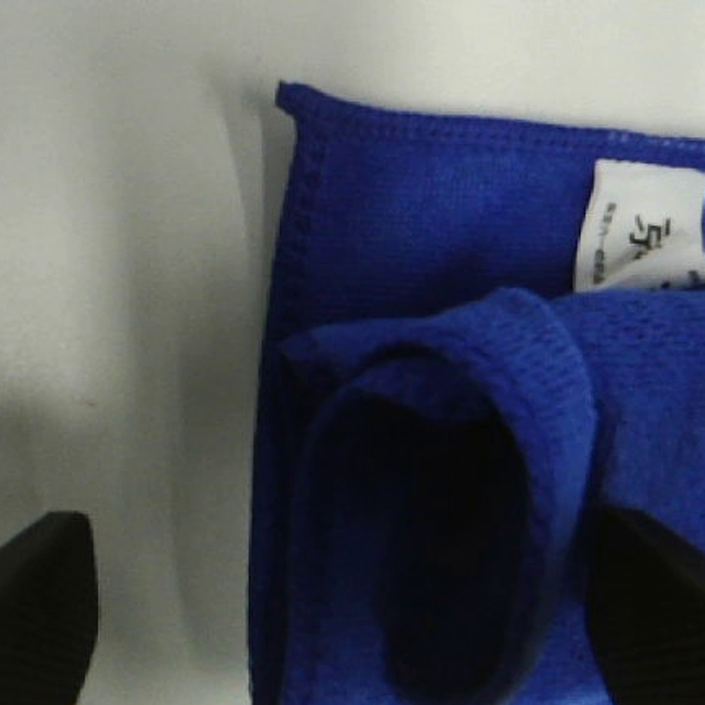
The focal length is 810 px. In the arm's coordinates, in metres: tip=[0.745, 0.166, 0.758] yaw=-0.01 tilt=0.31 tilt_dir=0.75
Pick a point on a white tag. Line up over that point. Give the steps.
White tag: at (643, 224)
Going straight down, the gripper lands at: (343, 569)
Gap right in the image ~ 0.061 m
Gap up in the image ~ 0.053 m
Image right, in the arm's axes = (cos(yaw), sin(yaw)) = (cos(-0.01), sin(-0.01)) = (1.000, -0.010)
Image up, in the arm's axes = (-sin(yaw), cos(yaw)) = (0.010, 1.000)
Move = gap right * image right + gap up * image up = 0.061 * (1.000, -0.010) + 0.053 * (0.010, 1.000) = (0.062, 0.052) m
Goal = tip + move = (0.745, 0.166) + (0.062, 0.052) = (0.807, 0.218) m
Length of the move = sqrt(0.062**2 + 0.052**2) = 0.081 m
Lined up before moving (within 0.02 m)? 0.081 >= 0.02, so no
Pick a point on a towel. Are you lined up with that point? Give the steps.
Towel: at (373, 483)
Going straight down, the gripper lands at: (343, 569)
Gap right in the image ~ 0.003 m
Gap up in the image ~ 0.015 m
Image right, in the arm's axes = (cos(yaw), sin(yaw)) = (cos(-0.01), sin(-0.01)) = (1.000, -0.010)
Image up, in the arm's axes = (-sin(yaw), cos(yaw)) = (0.010, 1.000)
Move = gap right * image right + gap up * image up = 0.003 * (1.000, -0.010) + 0.015 * (0.010, 1.000) = (0.003, 0.015) m
Goal = tip + move = (0.745, 0.166) + (0.003, 0.015) = (0.748, 0.181) m
Length of the move = sqrt(0.003**2 + 0.015**2) = 0.015 m
Lined up (within 0.02 m)? 0.015 < 0.02, so yes
